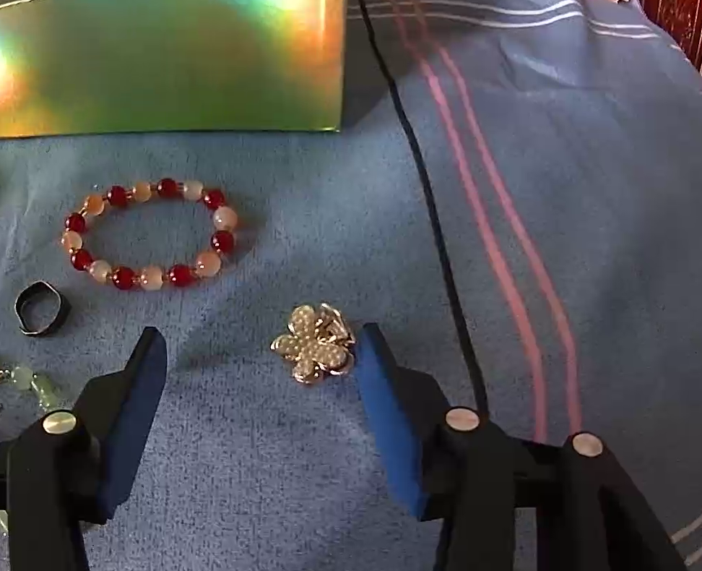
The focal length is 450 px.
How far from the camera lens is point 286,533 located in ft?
0.344

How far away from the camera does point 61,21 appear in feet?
0.375

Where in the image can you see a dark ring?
(43, 308)

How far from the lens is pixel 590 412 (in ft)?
0.421

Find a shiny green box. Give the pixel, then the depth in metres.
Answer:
(126, 71), 0.140 metres

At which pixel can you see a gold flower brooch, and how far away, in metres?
(315, 342), 0.129 metres

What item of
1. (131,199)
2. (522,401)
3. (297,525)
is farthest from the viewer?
(131,199)

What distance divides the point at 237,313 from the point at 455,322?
0.069m

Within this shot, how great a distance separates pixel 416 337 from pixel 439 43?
6.80 inches

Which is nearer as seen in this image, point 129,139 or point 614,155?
point 129,139

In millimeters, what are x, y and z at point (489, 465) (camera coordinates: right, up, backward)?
(26, -32, -72)

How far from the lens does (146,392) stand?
96 mm

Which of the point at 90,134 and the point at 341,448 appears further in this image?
the point at 90,134

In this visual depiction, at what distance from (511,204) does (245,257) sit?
0.347ft

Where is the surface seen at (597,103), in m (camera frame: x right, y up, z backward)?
(0.149, 0.096, -0.214)

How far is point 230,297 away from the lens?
0.455ft

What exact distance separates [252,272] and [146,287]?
3.5 cm

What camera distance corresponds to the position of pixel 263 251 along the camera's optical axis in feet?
0.486

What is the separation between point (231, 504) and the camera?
10.7 cm

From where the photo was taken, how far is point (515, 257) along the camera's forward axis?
0.513ft
